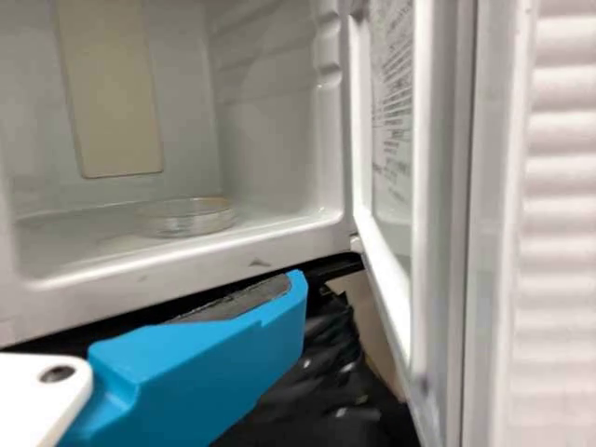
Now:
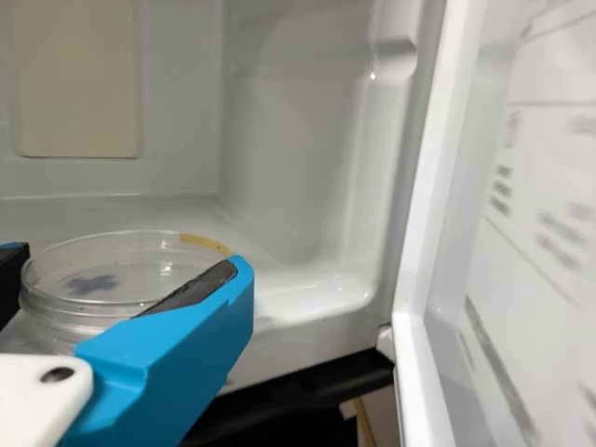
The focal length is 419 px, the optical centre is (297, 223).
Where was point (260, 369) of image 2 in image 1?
[283, 259]
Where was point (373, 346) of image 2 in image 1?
[349, 248]
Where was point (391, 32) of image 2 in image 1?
[325, 60]
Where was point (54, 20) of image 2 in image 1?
[99, 82]
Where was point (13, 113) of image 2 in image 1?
[77, 149]
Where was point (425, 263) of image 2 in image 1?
[364, 180]
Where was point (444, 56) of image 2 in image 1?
[352, 70]
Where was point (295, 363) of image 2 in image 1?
[303, 257]
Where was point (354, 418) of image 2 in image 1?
[344, 292]
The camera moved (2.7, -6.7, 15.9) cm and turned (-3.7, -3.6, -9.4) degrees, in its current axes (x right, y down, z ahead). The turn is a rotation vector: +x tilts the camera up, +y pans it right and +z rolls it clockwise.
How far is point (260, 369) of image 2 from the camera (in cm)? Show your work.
Same point in image 1: (283, 259)
Lens distortion: small
With the camera's turn undone = (283, 259) rotated by (3.7, 3.6, 9.4) degrees = (306, 231)
Shift in y = 231 - 369 = -138 px
Pixels from centre = 231 - 223 = 8 px
Depth = (focal length * move down - pixels from centre * move ahead) / shift = (419 * (-6.7) - 8 * 15.9) / (-138) = (-2807.3 - 127.2) / (-138) = -2934.5 / (-138) = 21.3 cm
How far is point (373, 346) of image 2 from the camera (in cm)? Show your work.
Same point in image 1: (349, 248)
Lens distortion: small
With the camera's turn undone = (349, 248) rotated by (3.7, 3.6, 9.4) degrees = (373, 232)
Shift in y = 232 - 346 = -114 px
Pixels from centre = 232 - 223 = 9 px
Depth = (focal length * move down - pixels from centre * move ahead) / shift = (419 * (-6.7) - 9 * 15.9) / (-114) = (-2807.3 - 143.1) / (-114) = -2950.4 / (-114) = 25.9 cm
